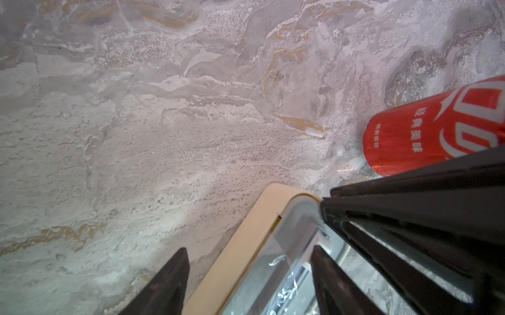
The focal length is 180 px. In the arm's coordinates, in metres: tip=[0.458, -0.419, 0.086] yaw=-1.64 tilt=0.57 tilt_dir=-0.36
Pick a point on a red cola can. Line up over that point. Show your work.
Red cola can: pixel (448, 126)
Going straight down, the gripper lands at: (237, 218)
Error right in the picture ~ 0.127 m
Error up in the picture ~ 0.067 m
Picture right, in the arm's axes = (cos(yaw), sin(yaw)) = (cos(-1.64), sin(-1.64)) = (-0.069, -0.998)
Picture up, in the arm's axes = (-sin(yaw), cos(yaw)) = (0.998, -0.069)
Move = error right * picture right + error up * picture up = 0.127 * (-0.069, -0.998) + 0.067 * (0.998, -0.069) = (0.058, -0.131) m
Target = tip + move = (0.458, -0.419) + (0.058, -0.131) = (0.516, -0.550) m
Distance to move = sqrt(0.058**2 + (-0.131)**2) = 0.143 m
Lined up before the move (within 0.02 m)? 0.143 >= 0.02, so no
